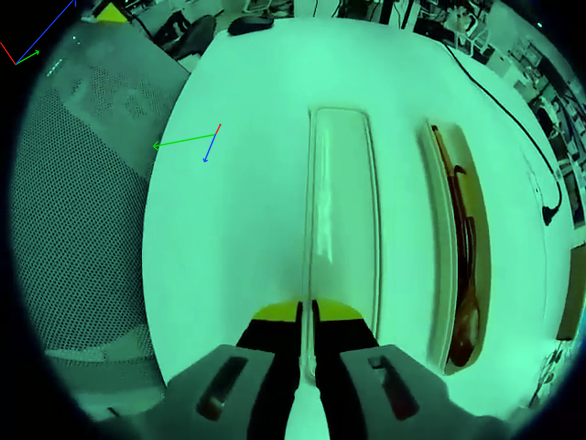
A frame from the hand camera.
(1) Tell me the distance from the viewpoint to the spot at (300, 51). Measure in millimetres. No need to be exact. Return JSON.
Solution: {"answer_mm": 213}
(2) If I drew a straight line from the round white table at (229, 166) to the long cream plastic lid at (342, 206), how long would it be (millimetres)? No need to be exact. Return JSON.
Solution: {"answer_mm": 101}
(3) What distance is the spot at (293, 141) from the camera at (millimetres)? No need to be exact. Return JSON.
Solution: {"answer_mm": 161}
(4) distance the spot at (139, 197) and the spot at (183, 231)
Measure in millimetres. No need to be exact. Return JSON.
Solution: {"answer_mm": 95}
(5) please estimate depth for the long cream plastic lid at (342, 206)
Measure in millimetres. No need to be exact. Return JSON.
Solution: {"answer_mm": 143}
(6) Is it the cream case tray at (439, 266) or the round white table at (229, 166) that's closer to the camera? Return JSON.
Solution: {"answer": "cream case tray"}
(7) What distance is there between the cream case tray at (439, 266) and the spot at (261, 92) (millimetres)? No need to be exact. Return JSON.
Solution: {"answer_mm": 247}
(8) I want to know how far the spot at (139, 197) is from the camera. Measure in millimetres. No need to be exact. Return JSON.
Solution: {"answer_mm": 163}
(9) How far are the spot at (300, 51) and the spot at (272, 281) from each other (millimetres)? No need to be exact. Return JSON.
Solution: {"answer_mm": 302}
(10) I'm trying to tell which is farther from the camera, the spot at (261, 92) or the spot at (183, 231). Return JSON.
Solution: {"answer": "spot at (261, 92)"}
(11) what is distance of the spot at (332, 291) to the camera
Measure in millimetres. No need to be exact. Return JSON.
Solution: {"answer_mm": 126}
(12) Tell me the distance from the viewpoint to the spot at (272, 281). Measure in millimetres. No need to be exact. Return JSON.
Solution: {"answer_mm": 129}
